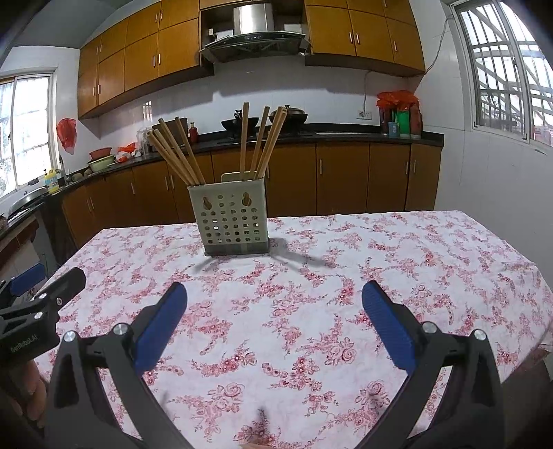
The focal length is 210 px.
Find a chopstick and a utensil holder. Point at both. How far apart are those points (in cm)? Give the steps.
Chopstick: at (193, 173), depth ≈ 32.9 cm
Utensil holder: at (229, 208), depth ≈ 36.3 cm
Offset across the image ≈ 8.0 cm
Depth offset = 36.3 - 32.9 = 3.4 cm
Distance = √(offset across the image² + depth offset²) = √(8.0² + 3.4²) = 8.7 cm
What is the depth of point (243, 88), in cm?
172.6
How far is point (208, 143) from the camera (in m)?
1.652
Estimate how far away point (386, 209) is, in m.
1.636
